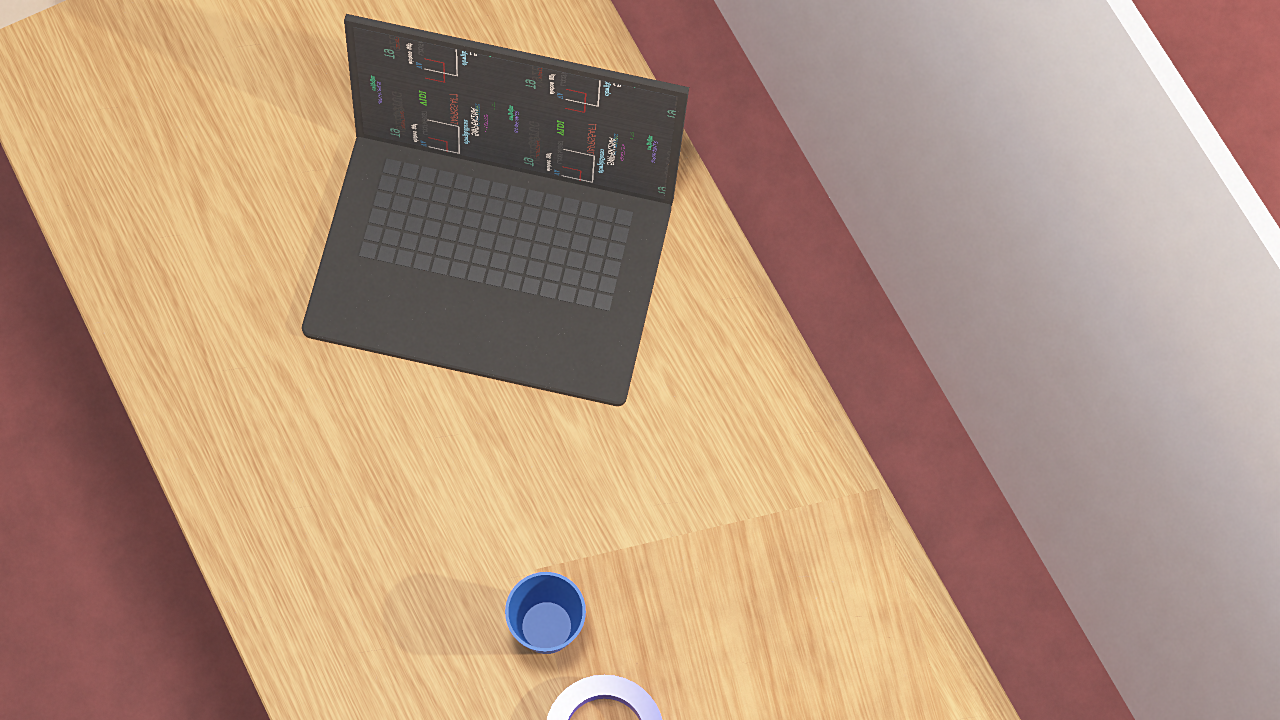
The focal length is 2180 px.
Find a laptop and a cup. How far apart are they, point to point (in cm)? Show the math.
Laptop: at (498, 211), depth ≈ 224.6 cm
Cup: at (545, 612), depth ≈ 212.7 cm
Offset across the image ≈ 40.4 cm
Depth offset = 224.6 − 212.7 = 11.9 cm
Total distance = √(offset across the image² + depth offset²) = √(40.4² + 11.9²) = 42.1 cm
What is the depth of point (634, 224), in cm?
224.7
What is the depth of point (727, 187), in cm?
304.1
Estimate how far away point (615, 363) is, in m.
2.199
